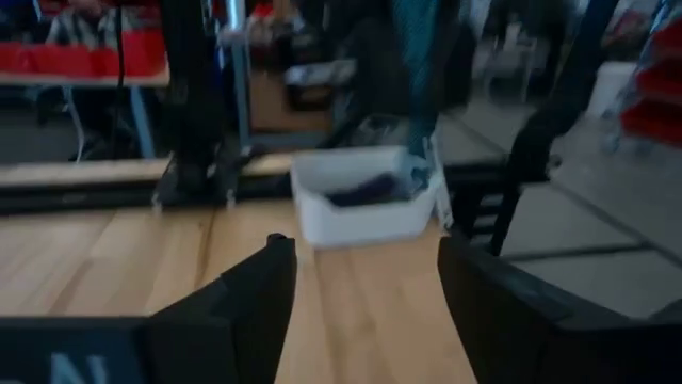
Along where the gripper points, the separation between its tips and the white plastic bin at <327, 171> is 0.431 meters.
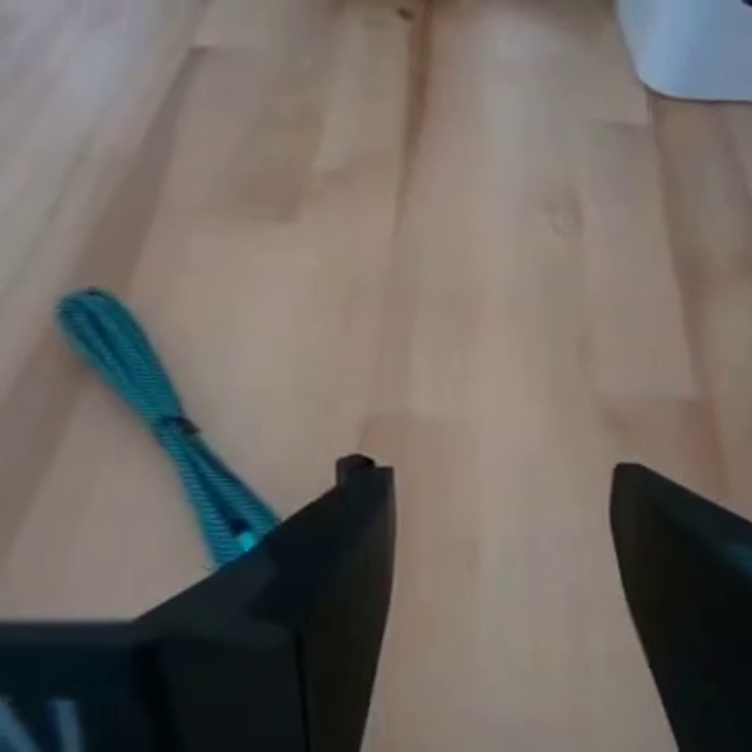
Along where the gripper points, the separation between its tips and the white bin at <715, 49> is 0.320 meters.
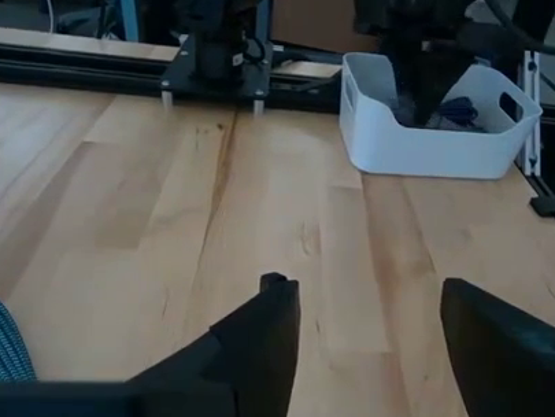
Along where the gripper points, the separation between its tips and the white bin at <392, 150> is 0.347 meters.
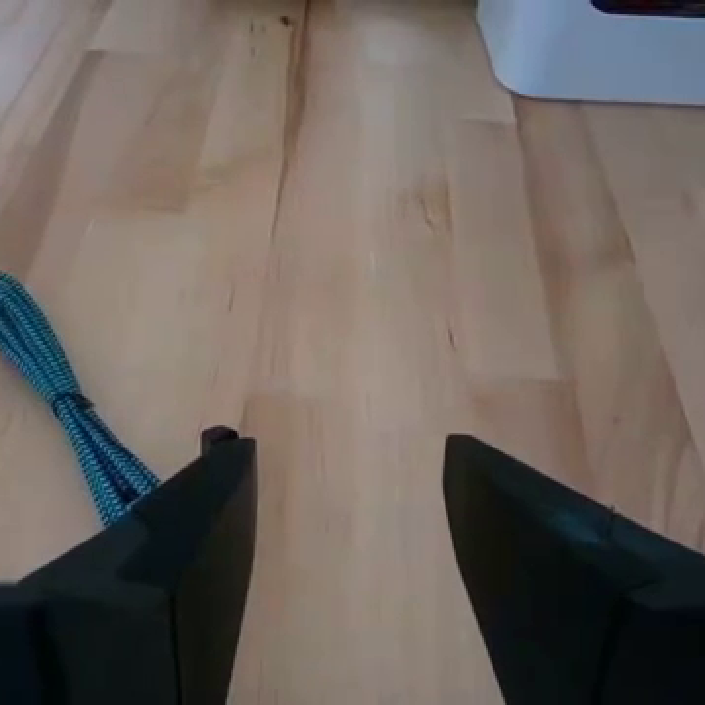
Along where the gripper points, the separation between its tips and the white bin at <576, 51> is 0.317 meters.
